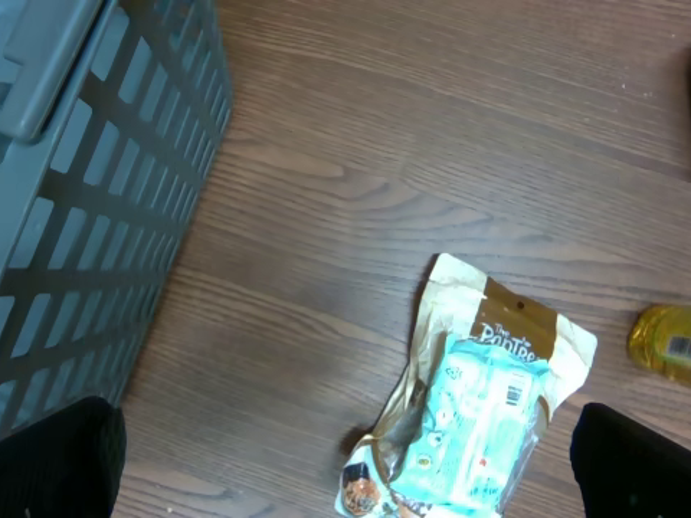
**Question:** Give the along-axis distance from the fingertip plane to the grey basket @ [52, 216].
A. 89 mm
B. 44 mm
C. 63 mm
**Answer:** A

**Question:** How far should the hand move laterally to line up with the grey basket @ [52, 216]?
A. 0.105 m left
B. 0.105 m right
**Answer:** A

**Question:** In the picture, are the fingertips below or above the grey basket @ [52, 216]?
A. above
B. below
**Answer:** B

